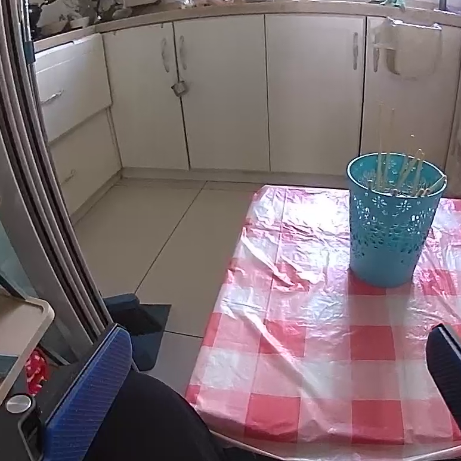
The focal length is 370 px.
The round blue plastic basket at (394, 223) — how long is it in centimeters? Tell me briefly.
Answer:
It's about 20.8 cm long.
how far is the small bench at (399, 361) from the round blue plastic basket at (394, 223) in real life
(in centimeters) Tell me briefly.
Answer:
Approximately 18.1 cm.
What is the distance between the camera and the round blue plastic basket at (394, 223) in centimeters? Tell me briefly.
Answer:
Roughly 46.5 cm from the viewpoint.
